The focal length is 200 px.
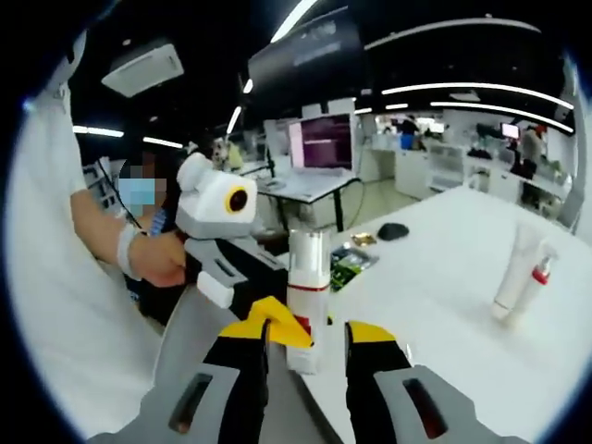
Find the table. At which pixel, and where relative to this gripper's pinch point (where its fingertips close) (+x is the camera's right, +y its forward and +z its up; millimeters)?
(435, 277), offset (270, 235, -48)

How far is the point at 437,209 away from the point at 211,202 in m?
0.786

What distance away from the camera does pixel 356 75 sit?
1.409 ft

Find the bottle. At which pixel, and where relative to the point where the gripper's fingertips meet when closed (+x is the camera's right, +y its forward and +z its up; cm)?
(306,296), offset (-1.3, 0.4, 1.0)

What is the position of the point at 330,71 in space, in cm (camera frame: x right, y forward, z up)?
(7.1, 47.2, 51.3)

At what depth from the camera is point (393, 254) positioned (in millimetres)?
467

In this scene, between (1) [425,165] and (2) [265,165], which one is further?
(1) [425,165]

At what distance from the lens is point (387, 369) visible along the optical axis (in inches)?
2.36

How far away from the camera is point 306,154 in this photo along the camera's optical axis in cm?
80.5

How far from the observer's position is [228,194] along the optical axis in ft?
0.549

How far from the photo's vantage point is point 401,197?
8.981ft

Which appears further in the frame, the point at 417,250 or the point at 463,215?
the point at 463,215

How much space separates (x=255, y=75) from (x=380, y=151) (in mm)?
3094

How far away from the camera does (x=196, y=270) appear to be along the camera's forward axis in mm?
143

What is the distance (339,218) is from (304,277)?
84.4 centimetres

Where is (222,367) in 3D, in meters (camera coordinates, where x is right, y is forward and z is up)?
(-0.031, 0.053, -0.049)

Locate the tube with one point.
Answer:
(514,273)

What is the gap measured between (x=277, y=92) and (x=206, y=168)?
0.711 metres

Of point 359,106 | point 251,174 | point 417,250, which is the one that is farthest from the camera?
point 359,106

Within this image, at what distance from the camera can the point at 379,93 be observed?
369.7cm
